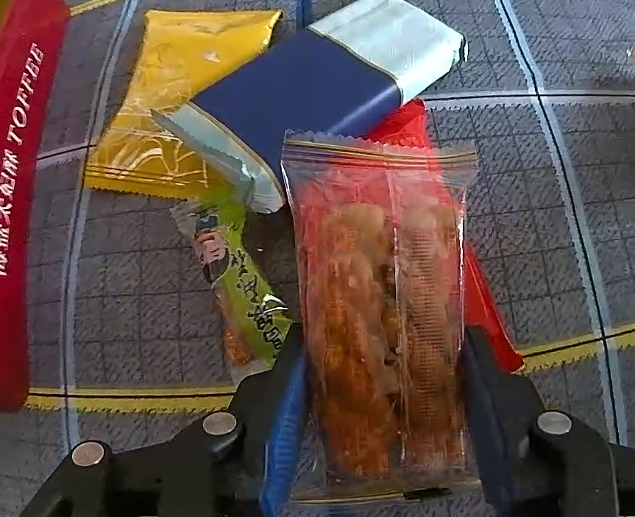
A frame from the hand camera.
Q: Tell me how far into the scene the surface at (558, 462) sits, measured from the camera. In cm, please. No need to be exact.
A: Approx. 6 cm
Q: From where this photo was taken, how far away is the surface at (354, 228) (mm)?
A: Approx. 109 mm
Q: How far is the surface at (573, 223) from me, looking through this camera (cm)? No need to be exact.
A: Approx. 16 cm
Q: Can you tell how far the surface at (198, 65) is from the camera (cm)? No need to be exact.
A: Approx. 17 cm
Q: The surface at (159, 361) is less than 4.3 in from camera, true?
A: No
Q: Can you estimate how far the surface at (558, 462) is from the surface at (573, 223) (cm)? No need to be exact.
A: Approx. 12 cm
